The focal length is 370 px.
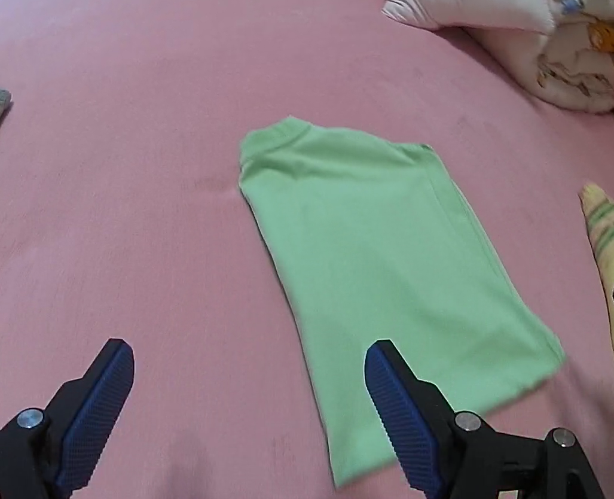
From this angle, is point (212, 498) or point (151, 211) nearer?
point (212, 498)

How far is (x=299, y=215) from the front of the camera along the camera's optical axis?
0.301 metres

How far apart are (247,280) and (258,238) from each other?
38mm

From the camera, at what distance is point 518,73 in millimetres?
648

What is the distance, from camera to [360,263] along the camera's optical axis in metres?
0.291

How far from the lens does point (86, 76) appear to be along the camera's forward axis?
34.0 cm

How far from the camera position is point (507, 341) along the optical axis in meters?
0.286

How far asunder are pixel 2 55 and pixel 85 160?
31.5 cm

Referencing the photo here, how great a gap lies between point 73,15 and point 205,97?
0.354 meters

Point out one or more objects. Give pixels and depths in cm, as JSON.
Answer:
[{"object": "pink bed", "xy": [140, 84], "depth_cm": 35.1}]

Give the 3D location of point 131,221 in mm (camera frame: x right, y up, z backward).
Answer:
(-132, 21, -256)

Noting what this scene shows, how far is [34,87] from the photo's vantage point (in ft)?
1.031

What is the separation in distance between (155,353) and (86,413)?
15.0 cm

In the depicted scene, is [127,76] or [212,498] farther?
[127,76]

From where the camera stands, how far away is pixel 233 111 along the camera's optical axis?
356 mm

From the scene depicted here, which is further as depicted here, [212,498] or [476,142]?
[476,142]

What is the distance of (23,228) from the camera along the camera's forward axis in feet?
0.740

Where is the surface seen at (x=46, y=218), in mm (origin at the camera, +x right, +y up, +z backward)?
(-202, 25, -236)
